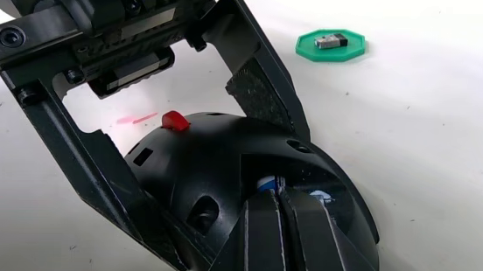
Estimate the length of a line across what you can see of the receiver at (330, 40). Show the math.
Actual size ~ 2.0 cm
Edge pixels: (316, 43), (345, 39)
Apparent size = sqrt((345 - 316)**2 + (43 - 39)**2) = 29 px
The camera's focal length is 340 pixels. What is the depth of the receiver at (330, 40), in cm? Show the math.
Depth = focal length * actual size / apparent size = 340 * 2.0 / 29 = 23.4 cm
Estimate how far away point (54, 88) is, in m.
0.099
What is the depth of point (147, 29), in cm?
11.6
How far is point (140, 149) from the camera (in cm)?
13.2
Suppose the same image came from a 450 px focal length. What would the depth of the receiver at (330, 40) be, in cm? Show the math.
Depth = focal length * actual size / apparent size = 450 * 2.0 / 29 = 31.0 cm
